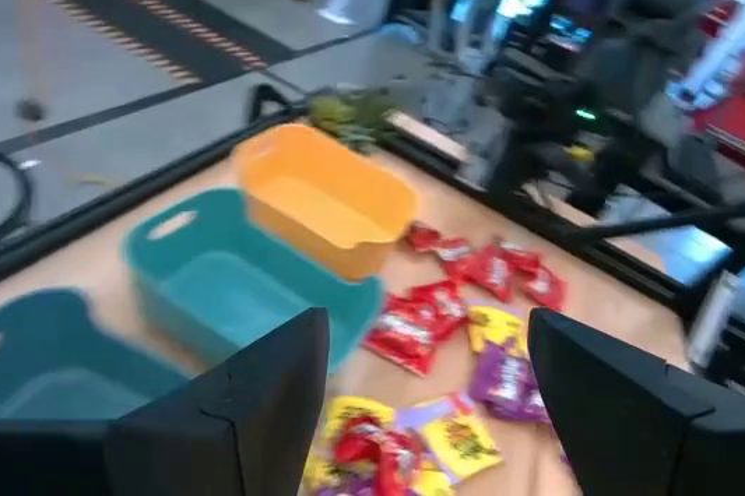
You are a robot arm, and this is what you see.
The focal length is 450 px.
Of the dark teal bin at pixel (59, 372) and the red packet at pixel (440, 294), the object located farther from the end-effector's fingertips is the red packet.
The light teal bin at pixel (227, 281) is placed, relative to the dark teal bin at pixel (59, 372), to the right in this shot.
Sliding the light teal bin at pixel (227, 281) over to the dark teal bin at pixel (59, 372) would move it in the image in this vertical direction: down.
